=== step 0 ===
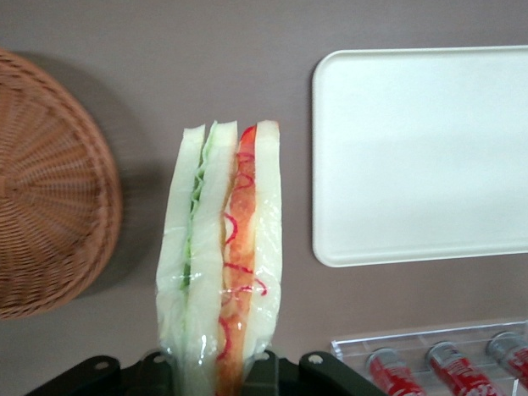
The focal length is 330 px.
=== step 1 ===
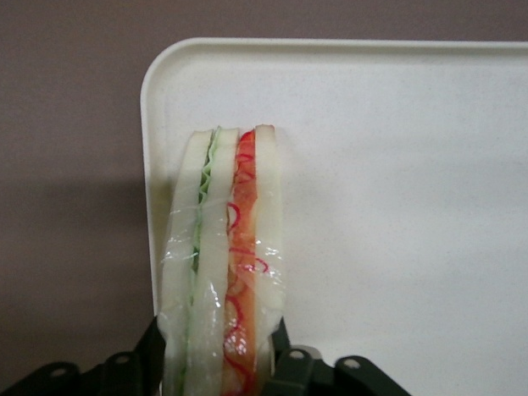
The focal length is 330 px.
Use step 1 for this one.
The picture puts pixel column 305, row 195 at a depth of 8 inches.
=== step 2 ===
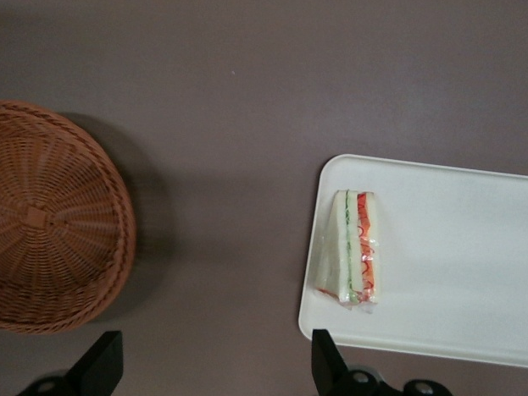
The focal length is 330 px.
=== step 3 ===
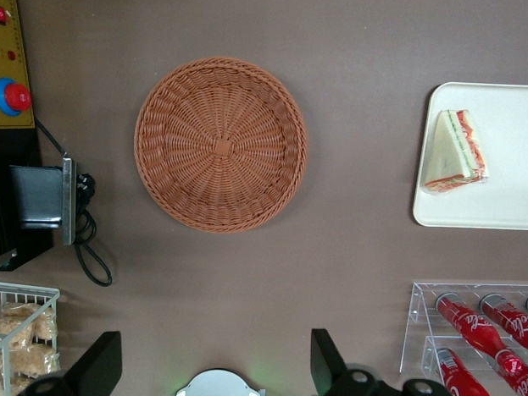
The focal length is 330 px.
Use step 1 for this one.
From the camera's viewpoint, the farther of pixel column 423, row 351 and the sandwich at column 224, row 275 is pixel column 423, row 351.
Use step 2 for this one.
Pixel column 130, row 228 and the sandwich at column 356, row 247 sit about 11 inches from each other.
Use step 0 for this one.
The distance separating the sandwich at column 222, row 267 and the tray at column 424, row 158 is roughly 15 inches.
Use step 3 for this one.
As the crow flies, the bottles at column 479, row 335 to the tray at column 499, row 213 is 9 inches.
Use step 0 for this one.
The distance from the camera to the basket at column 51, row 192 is 15 inches.
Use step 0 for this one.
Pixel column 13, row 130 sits 14 inches from the camera.
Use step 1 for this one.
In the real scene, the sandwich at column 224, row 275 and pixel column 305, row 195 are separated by 3 inches, point to point.
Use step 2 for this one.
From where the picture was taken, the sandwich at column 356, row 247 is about 15 inches away.
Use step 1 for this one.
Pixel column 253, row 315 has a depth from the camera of 5 inches.
